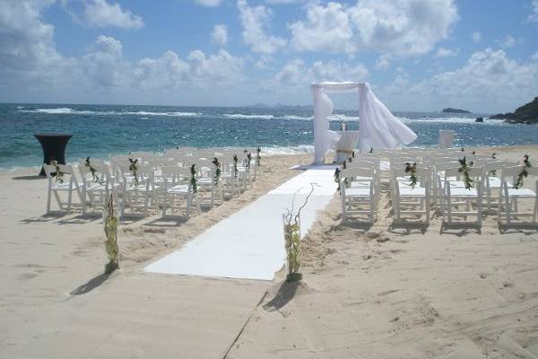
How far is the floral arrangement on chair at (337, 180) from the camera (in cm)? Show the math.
Edge pixels: (337, 166), (337, 190)
Real size ≈ 39.0 cm
Size in the image = 190 − 166 = 24 px
Focal length ≈ 490 px
Depth = focal length × real size / size in the image = 490 × 39.0 / 24 = 796.2 cm
